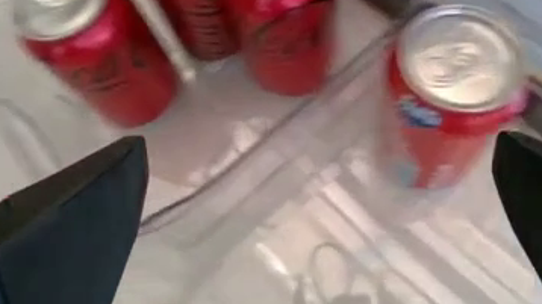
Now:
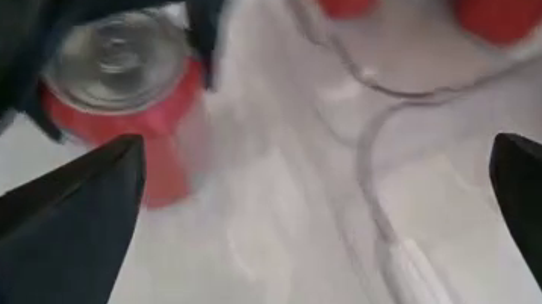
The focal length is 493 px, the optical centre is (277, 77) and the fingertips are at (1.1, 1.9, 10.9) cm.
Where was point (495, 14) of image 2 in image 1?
[272, 76]
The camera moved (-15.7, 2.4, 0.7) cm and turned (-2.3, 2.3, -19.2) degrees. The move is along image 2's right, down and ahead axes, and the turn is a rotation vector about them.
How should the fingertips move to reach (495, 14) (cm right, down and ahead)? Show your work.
In image 1: (272, 76)
Lens distortion: small
Corrected for the turn = (272, 76) rotated by (2.3, -2.3, 19.2) degrees = (256, 52)
Parallax in x = 256 - 495 = -239 px
Pixels from centre = 256 - 277 = -21 px
Depth = (focal length * move right - pixels from centre * move ahead) / parallax = (493 * (-15.7) - (-21) * 0.7) / (-239) = (-7740.1 - (-14.7)) / (-239) = -7725.4 / (-239) = 32.3 cm
Right of the camera = (x - centre x) * depth / focal length = (495 - 277) * 32.3 / 493 = 14.3 cm
Down from the camera = (y - centre y) * depth / focal length = (14 - 77) * 32.3 / 493 = -4.1 cm
Offset = (right, down, depth) - fingertips = (14.3, -4.1, 32.3) - (1.1, 1.9, 10.9) = (13.2, -6.0, 21.4) cm
Between the fingers? no
